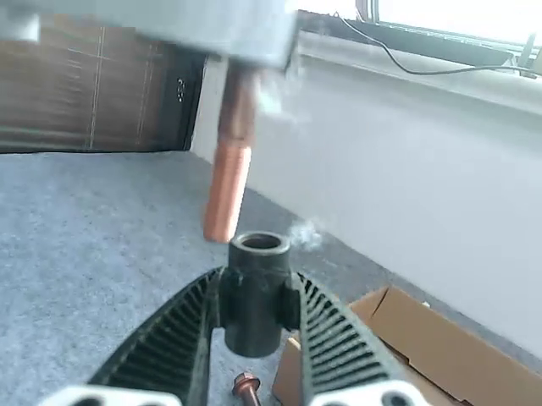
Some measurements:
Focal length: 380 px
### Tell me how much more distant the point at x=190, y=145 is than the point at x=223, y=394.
52.6 centimetres

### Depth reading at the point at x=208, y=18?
11.0 centimetres

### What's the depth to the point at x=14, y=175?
50.3 centimetres

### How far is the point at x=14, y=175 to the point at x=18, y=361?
33.3 centimetres

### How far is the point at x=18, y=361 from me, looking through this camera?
25.6 centimetres

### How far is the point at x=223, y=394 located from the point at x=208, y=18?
25.2 centimetres

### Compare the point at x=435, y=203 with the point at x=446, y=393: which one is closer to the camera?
the point at x=446, y=393

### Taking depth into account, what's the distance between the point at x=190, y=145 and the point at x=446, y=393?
64.3 centimetres

